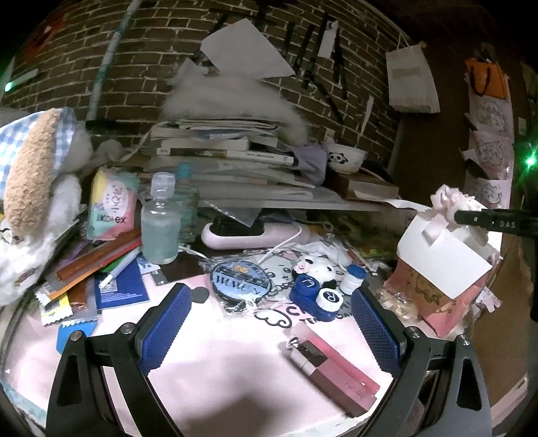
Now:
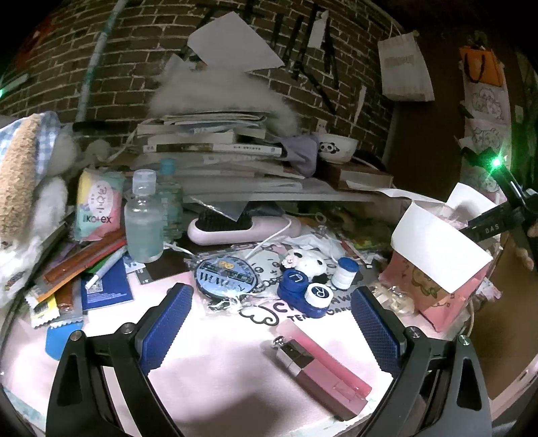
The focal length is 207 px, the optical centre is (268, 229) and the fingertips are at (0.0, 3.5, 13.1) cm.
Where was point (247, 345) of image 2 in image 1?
[263, 346]
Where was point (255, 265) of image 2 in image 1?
[267, 270]
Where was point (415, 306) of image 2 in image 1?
[419, 312]
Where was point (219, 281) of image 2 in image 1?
[235, 285]
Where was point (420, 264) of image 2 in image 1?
[423, 271]
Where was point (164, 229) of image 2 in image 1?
[179, 232]
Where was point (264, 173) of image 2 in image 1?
[276, 181]
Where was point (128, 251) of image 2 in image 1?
[142, 252]
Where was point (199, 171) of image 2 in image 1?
[213, 176]
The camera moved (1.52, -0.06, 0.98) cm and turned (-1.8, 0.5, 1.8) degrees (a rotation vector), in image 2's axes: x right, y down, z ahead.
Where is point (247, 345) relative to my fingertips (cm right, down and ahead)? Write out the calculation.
Same point in image 1: (263, 346)
Lens distortion: too large to triangulate
Estimated depth ≈ 15.8 cm
Right of the camera ≈ -1.8 cm
Down from the camera ≈ 10.1 cm
Offset = (right, down, depth) − fingertips = (-1.8, 10.1, 15.8) − (0.0, 3.5, 13.1) = (-1.8, 6.6, 2.7) cm
Between the fingers? no
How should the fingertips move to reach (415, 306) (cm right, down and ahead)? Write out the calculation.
Same point in image 1: (419, 312)
Lens distortion: too large to triangulate
Estimated depth ≈ 23.3 cm
Right of the camera ≈ 21.7 cm
Down from the camera ≈ 11.4 cm
Offset = (right, down, depth) − fingertips = (21.7, 11.4, 23.3) − (0.0, 3.5, 13.1) = (21.7, 7.9, 10.2) cm
Between the fingers? no
